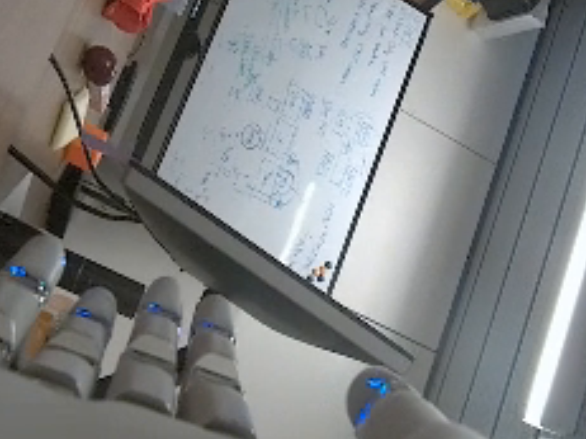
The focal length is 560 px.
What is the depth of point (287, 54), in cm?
206.4
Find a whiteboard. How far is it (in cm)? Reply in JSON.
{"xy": [285, 123], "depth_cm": 205.4}
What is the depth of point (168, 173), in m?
1.963
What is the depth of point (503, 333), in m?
2.094
